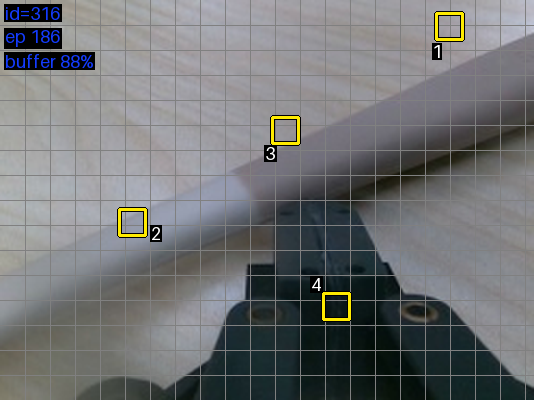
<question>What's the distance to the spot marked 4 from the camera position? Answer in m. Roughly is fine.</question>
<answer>0.07</answer>
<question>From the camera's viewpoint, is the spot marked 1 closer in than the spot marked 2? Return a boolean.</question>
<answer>false</answer>
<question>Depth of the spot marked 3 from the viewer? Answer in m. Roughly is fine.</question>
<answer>0.13</answer>
